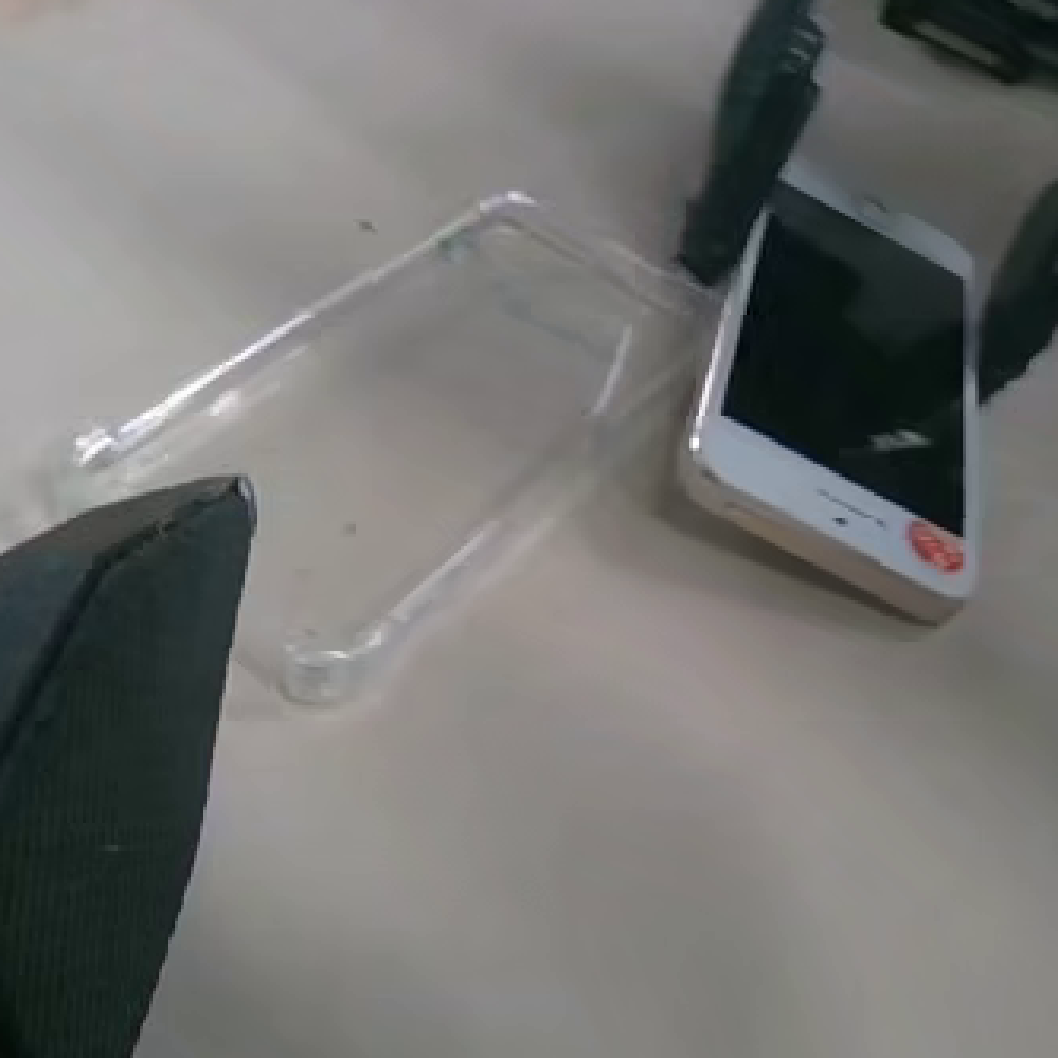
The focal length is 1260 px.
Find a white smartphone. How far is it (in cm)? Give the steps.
Pixel: (834, 433)
Opposite edges: (719, 324), (980, 448)
Size in pixels = √((980 - 719)² + (448 - 324)²) = 289 px
True size ≈ 5.1 cm
Depth = focal length × true size / size in pixels = 1260 × 5.1 / 289 = 22.2 cm
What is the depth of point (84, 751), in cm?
6.8
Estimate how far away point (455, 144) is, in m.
0.268
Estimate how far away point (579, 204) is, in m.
0.263
